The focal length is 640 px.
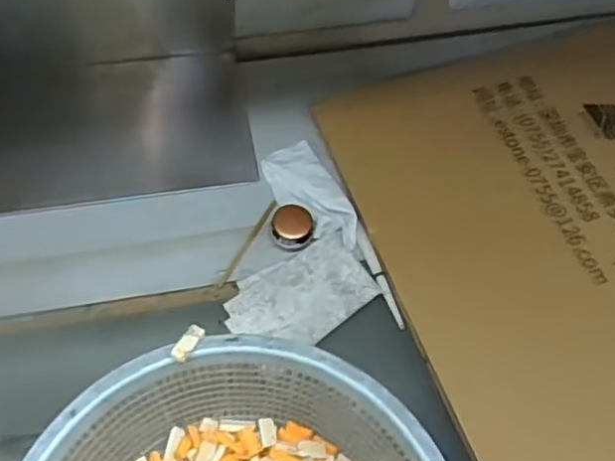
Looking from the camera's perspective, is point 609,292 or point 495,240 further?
point 495,240

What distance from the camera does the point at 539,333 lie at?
0.56 meters

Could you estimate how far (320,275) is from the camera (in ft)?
1.74

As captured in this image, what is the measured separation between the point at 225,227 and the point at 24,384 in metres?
0.20

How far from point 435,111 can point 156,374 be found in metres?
0.38

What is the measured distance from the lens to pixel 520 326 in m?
0.57

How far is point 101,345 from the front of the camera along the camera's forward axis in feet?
1.69

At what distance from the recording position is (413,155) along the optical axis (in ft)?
2.08

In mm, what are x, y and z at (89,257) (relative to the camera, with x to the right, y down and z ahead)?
(-191, 24, 554)

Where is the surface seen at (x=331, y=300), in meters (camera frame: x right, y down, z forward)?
(0.019, 0.057, 0.517)

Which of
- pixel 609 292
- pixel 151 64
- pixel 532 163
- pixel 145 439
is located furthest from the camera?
pixel 151 64

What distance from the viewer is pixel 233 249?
55.8 cm

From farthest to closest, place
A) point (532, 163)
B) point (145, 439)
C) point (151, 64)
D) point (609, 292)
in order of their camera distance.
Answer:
point (151, 64), point (532, 163), point (609, 292), point (145, 439)

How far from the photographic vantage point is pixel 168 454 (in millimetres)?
443

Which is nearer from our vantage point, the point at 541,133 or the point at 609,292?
the point at 609,292

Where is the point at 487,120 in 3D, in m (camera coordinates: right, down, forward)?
(0.168, -0.103, 0.599)

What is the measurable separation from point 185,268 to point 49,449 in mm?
220

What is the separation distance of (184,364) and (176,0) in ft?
1.29

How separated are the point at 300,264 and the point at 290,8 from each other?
0.868ft

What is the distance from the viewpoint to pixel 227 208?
563 millimetres

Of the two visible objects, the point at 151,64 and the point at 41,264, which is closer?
the point at 41,264

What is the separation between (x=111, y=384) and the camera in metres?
0.39

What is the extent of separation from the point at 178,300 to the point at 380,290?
168 mm
